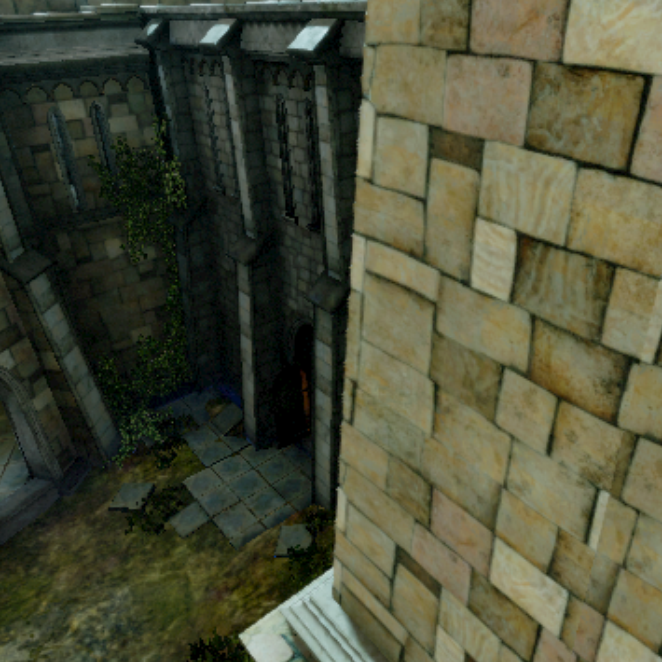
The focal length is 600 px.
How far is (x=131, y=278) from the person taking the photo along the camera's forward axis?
54.9 feet

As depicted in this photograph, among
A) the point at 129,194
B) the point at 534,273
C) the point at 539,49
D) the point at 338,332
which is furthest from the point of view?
the point at 129,194

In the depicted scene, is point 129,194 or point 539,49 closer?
point 539,49

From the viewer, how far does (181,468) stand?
51.4ft

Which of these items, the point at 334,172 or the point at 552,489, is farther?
the point at 334,172

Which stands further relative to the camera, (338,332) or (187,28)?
(187,28)

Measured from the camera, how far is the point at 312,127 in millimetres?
11415

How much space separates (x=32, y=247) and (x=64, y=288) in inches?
47.2

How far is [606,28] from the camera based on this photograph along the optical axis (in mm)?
2105

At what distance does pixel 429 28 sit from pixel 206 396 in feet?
53.8

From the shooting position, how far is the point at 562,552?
3.06 meters

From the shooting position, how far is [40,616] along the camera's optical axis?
40.7 ft

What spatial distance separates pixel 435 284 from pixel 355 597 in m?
3.12

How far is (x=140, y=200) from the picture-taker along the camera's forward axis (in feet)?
52.7

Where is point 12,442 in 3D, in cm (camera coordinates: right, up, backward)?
(-865, -302, -1731)

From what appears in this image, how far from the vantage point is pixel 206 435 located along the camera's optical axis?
16.6 meters

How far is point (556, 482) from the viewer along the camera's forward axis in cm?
295

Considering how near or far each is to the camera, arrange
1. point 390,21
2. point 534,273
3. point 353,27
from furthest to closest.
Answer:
1. point 353,27
2. point 390,21
3. point 534,273

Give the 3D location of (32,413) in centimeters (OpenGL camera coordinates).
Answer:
(-683, -186, -1455)

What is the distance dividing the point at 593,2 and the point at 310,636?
5212mm

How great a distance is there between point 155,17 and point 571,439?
14906 millimetres

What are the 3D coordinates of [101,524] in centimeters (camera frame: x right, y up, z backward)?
(-525, -446, -1458)

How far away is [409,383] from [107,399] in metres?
15.1
